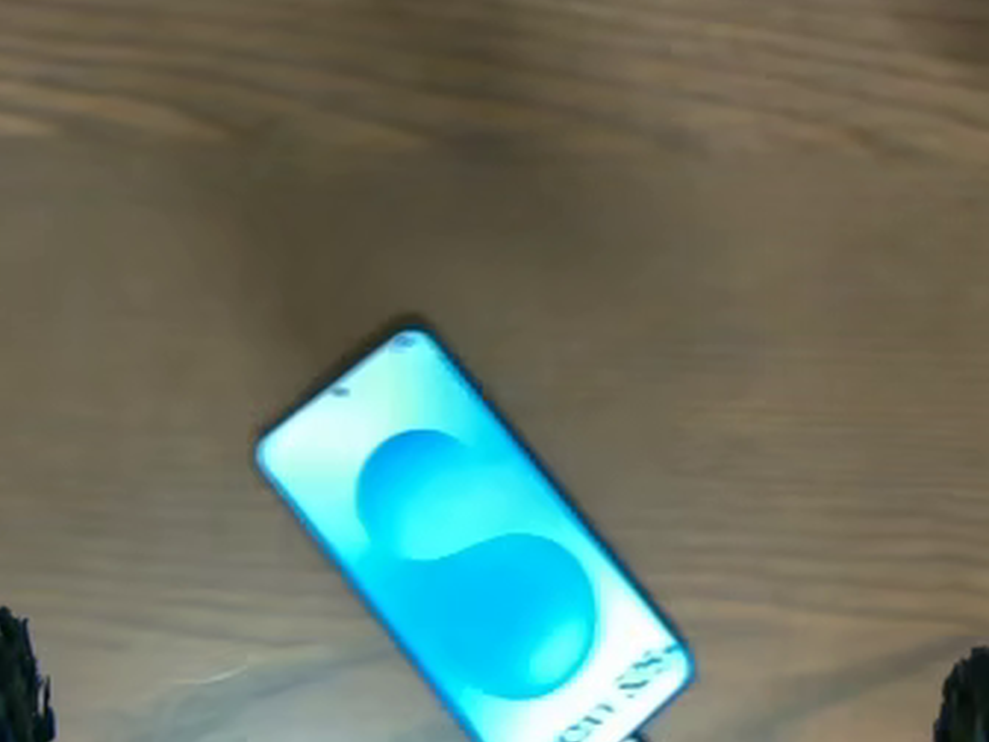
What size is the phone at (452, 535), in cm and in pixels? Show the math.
True size ~ 15.8 cm
Edge pixels: (327, 380), (619, 741)
Apparent size = sqrt((619 - 327)**2 + (741 - 380)**2) = 464 px
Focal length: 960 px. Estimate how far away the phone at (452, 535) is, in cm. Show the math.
Depth = focal length * true size / apparent size = 960 * 15.8 / 464 = 32.7 cm
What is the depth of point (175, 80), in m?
0.351
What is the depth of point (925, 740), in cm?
34.0
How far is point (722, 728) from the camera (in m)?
0.333
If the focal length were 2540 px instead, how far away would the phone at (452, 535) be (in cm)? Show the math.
Depth = focal length * true size / apparent size = 2540 * 15.8 / 464 = 86.5 cm
